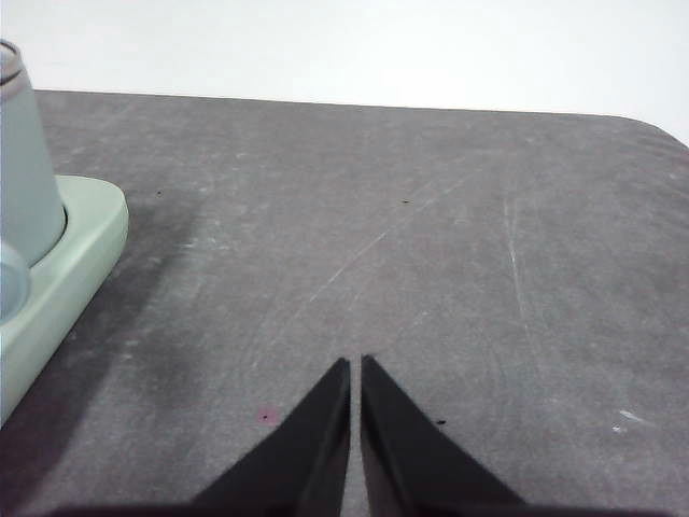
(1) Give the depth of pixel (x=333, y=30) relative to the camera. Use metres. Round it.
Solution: 0.64 meters
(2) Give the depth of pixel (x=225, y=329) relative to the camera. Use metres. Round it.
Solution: 0.30 meters
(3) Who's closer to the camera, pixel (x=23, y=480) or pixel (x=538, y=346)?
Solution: pixel (x=23, y=480)
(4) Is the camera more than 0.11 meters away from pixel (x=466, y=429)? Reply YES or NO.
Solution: YES
